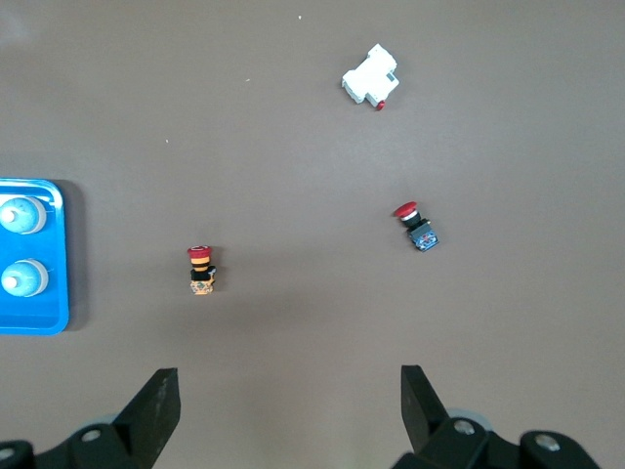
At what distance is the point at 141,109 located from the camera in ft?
2.04

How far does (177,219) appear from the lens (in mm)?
642

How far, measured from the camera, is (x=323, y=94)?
61.2 centimetres

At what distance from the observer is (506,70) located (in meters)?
0.60

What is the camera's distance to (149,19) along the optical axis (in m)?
0.60

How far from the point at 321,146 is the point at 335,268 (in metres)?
0.20

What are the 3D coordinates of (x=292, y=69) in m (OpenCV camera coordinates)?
(-0.036, -0.269, 0.609)

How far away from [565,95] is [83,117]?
31.16 inches

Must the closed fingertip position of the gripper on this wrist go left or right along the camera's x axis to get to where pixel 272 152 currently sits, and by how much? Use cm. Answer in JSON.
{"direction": "left", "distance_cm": 5.8}

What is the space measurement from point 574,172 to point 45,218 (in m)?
0.89

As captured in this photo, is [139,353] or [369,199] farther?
[139,353]

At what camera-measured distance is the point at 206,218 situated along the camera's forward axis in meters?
0.64

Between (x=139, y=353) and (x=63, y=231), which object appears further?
(x=139, y=353)

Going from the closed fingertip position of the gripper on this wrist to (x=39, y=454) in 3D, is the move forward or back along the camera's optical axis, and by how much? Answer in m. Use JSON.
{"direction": "back", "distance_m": 0.060}

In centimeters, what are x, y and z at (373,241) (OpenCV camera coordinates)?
(9.9, 1.0, 63.8)

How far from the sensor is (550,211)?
624 mm

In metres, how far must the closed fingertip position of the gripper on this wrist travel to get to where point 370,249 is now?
0.49

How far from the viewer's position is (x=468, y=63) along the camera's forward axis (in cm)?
60.1

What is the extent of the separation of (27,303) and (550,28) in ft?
3.25

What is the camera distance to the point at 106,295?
66.1 cm

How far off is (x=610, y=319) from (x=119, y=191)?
2.847ft

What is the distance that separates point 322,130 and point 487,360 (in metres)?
0.49

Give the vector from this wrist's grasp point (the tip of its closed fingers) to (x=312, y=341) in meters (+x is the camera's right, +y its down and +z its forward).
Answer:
(0.008, 0.124, 0.497)

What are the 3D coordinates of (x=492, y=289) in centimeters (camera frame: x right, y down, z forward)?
(30.4, 9.2, 64.2)
